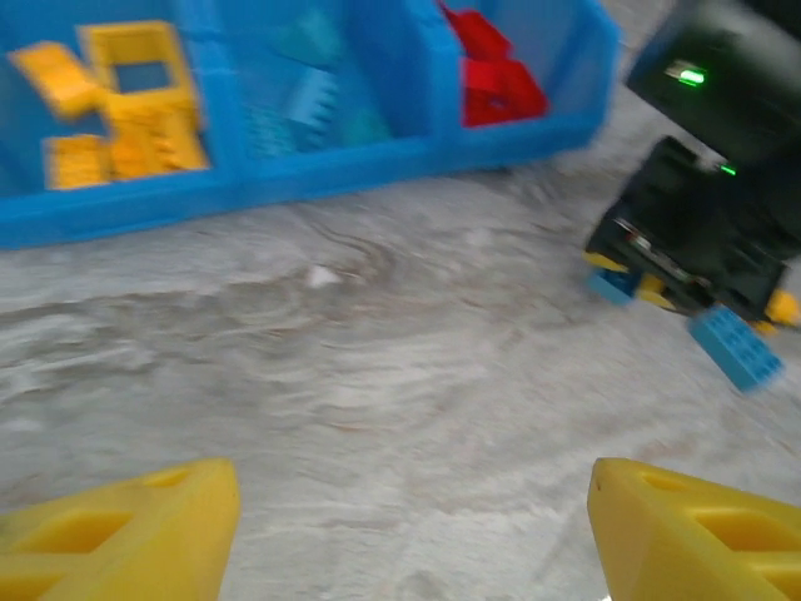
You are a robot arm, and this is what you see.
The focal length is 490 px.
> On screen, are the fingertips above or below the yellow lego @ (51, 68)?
below
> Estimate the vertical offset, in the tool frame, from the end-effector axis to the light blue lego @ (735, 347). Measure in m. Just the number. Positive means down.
+0.121
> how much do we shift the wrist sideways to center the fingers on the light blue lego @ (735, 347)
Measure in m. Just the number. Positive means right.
+0.248
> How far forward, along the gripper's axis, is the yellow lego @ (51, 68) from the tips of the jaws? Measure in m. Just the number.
0.324
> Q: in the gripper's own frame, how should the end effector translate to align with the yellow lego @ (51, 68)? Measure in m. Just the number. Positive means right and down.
[-0.266, -0.072]
